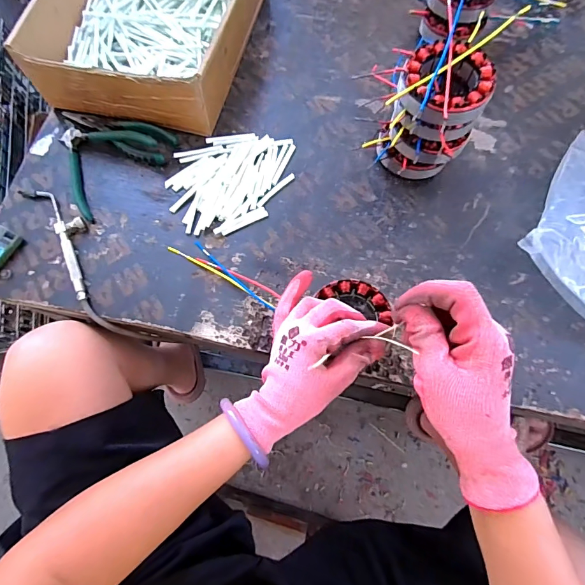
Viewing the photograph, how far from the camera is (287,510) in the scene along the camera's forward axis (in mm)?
834

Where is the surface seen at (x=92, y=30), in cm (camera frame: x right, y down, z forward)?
(-27.6, -36.0, 50.6)

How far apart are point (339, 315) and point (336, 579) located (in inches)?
12.92

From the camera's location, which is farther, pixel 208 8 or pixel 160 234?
pixel 208 8

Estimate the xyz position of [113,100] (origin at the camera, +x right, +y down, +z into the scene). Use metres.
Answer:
(-0.224, -0.240, 0.462)

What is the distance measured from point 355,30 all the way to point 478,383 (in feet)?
1.808

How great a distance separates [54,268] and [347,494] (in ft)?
2.480

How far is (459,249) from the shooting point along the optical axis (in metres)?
0.450

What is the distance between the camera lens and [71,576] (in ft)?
0.846

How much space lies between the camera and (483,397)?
0.250 m

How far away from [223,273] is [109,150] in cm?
22.6

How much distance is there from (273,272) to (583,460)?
34.76 inches

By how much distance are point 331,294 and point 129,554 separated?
27.9 centimetres

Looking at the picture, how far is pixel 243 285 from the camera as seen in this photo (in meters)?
0.425

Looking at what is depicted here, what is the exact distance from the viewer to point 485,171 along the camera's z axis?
1.595 ft

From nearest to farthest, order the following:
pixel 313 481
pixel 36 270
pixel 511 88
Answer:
pixel 36 270
pixel 511 88
pixel 313 481

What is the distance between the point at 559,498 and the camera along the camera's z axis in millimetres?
856

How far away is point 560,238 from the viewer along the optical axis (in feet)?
1.262

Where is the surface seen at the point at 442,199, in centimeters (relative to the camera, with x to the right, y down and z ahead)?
(18.0, -11.4, 47.2)

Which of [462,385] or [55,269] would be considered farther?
[55,269]

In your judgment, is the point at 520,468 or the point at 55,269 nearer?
the point at 520,468

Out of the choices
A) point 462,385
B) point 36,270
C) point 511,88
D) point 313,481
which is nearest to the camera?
point 462,385

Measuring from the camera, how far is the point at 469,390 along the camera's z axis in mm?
251
